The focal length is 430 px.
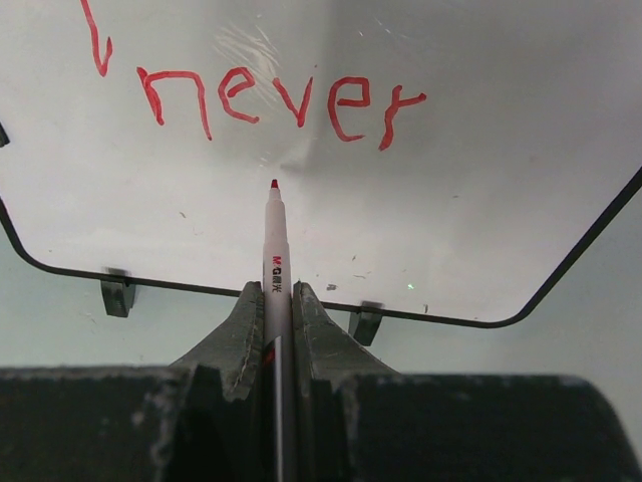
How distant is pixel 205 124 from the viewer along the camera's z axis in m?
0.179

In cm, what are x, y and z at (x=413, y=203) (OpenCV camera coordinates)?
(4.2, -1.7, 20.0)

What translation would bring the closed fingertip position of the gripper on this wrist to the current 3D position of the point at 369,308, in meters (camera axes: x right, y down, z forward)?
(0.042, 0.022, 0.107)

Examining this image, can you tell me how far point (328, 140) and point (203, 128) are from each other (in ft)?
0.176

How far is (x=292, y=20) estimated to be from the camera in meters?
0.149

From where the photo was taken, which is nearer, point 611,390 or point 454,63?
point 454,63

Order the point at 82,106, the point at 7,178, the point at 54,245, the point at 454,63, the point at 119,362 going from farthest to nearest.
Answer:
the point at 119,362 → the point at 54,245 → the point at 7,178 → the point at 82,106 → the point at 454,63

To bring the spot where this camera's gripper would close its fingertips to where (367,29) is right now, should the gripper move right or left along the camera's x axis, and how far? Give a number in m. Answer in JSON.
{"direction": "right", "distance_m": 0.029}

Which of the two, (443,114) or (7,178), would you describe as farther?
(7,178)

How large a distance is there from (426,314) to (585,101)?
0.137 meters

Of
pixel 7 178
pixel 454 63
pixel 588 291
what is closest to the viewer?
pixel 454 63

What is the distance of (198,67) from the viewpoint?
6.40 inches

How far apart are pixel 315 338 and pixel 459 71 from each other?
11.5cm

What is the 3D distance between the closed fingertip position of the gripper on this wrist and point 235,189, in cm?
7.4

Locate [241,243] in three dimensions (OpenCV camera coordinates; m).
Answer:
(-0.043, 0.001, 0.227)

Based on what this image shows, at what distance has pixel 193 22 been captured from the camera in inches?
5.94

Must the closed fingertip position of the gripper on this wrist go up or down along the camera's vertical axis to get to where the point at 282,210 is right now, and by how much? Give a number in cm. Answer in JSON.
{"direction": "up", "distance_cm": 3.0}

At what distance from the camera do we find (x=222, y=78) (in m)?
0.165

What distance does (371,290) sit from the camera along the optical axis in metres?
0.245

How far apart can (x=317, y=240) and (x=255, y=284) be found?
84mm

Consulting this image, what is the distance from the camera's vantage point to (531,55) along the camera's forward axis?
0.497 feet

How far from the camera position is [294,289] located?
13.4 cm

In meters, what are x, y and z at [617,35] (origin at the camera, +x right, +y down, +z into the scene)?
(0.094, -0.065, 0.146)

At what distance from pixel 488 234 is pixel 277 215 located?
10.5 centimetres

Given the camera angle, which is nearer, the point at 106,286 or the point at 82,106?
the point at 82,106

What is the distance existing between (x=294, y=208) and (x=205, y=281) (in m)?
0.081

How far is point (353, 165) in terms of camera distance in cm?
18.8
